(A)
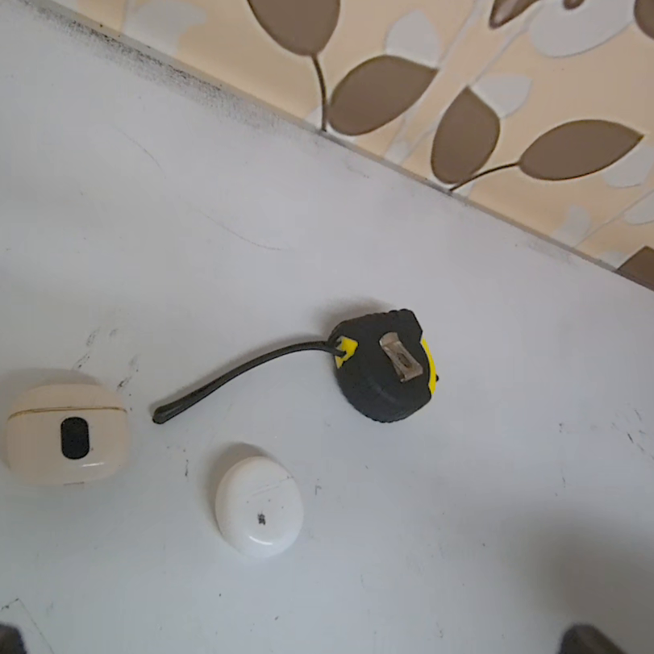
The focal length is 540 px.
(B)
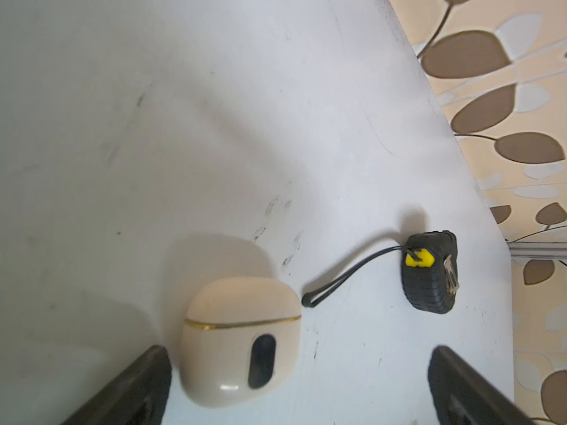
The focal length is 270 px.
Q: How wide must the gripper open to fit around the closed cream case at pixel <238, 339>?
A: 5.1 cm
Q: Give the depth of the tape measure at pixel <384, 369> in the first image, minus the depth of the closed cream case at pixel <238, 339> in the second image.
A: 25.4 cm
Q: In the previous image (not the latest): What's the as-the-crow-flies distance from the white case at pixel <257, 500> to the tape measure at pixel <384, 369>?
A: 12.1 cm
